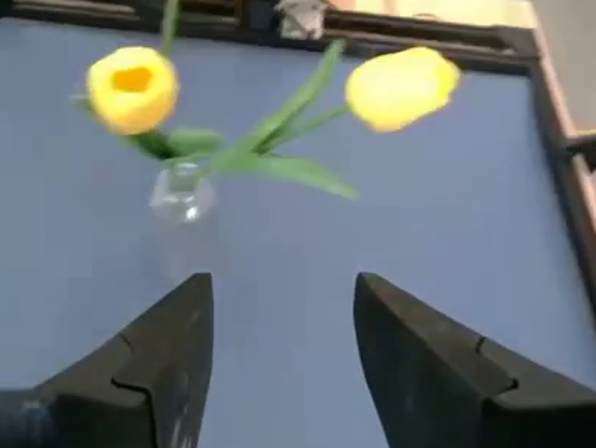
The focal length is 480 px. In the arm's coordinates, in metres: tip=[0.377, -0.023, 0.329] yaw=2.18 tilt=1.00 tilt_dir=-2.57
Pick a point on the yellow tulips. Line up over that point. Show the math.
Yellow tulips: at (131, 89)
Where the gripper would land: below the picture
Offset right in the picture ≈ -0.052 m
Offset up in the picture ≈ 0.097 m
Picture right, in the arm's axes = (cos(yaw), sin(yaw)) = (cos(2.18), sin(2.18)) = (-0.572, 0.820)
Picture up, in the arm's axes = (-sin(yaw), cos(yaw)) = (-0.820, -0.572)
Move = offset right × picture right + offset up × picture up = -0.052 × (-0.572, 0.820) + 0.097 × (-0.820, -0.572) = (-0.050, -0.098) m
New position = tip + move = (0.377, -0.023) + (-0.050, -0.098) = (0.327, -0.121) m
Distance to move = √((-0.050)² + (-0.098)²) = 0.110 m
Already lined up (within 0.02 m)? 0.110 ≥ 0.02, so no
